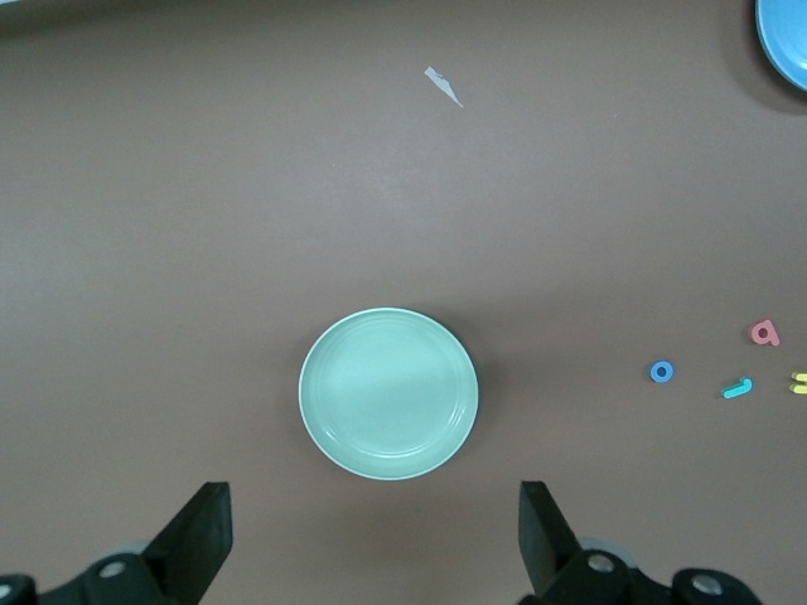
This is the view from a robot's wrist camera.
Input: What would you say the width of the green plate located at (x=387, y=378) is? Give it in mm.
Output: 197 mm
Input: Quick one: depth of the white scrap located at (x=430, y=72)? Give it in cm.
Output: 50.9 cm
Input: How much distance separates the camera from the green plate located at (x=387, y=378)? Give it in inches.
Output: 21.9 in
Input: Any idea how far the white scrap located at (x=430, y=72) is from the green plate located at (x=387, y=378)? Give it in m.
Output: 0.333 m
